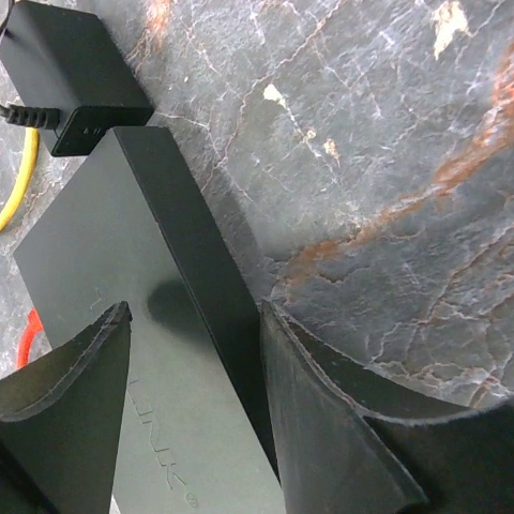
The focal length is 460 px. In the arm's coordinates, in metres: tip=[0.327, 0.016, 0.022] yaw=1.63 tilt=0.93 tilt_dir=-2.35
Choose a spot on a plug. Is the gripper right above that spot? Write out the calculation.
Plug: pixel (67, 70)
Going straight down, the gripper lands at: (196, 311)
Offset right in the image ≈ -0.046 m
Offset up in the image ≈ 0.077 m
Image right, in the arm's axes = (cos(yaw), sin(yaw)) = (cos(1.63), sin(1.63)) = (-0.059, 0.998)
Image up, in the arm's axes = (-sin(yaw), cos(yaw)) = (-0.998, -0.059)
Move = offset right × image right + offset up × image up = -0.046 × (-0.059, 0.998) + 0.077 × (-0.998, -0.059) = (-0.074, -0.050) m
Target = tip + move = (0.327, 0.016) + (-0.074, -0.050) = (0.253, -0.034) m
Distance to move = √((-0.074)² + (-0.050)²) = 0.089 m
Lined up (within 0.02 m)? 0.089 ≥ 0.02, so no
